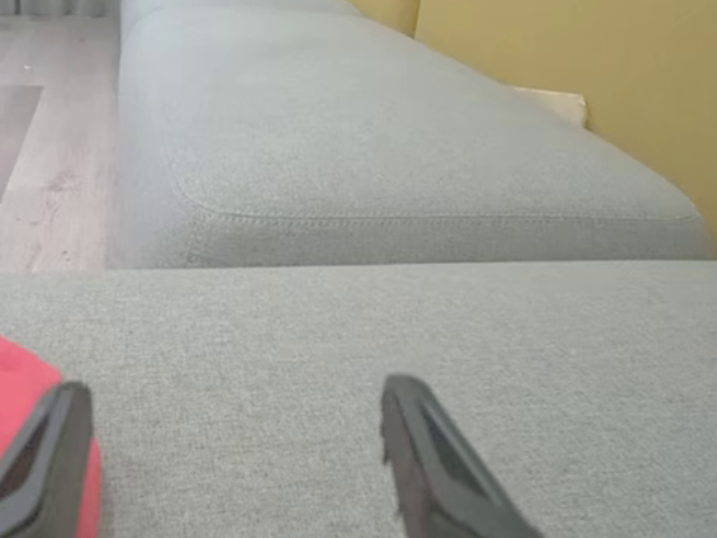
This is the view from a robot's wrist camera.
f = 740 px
[request] Now determine: point x=497, y=338 or point x=183, y=510, which is farther from the camera?
[reply] point x=497, y=338
[request] what is distance of point x=146, y=311 to the camera
Give it in cm.
[reply] 37.9
[request] how far apart point x=408, y=158 and point x=308, y=190
Give it in cm.
[reply] 12.2
[request] What depth does the camera see point x=167, y=329 at, in cm?
[reply] 35.9
[request] Work out whether point x=408, y=158 or point x=295, y=369 is the more distant one.
[reply] point x=408, y=158
[request] I'd like to know the distance between point x=183, y=510 and point x=167, y=329. Give it in cm.
[reply] 13.1
[request] Estimate how far from the lens point x=308, y=190 is. Give it in cm.
[reply] 66.7
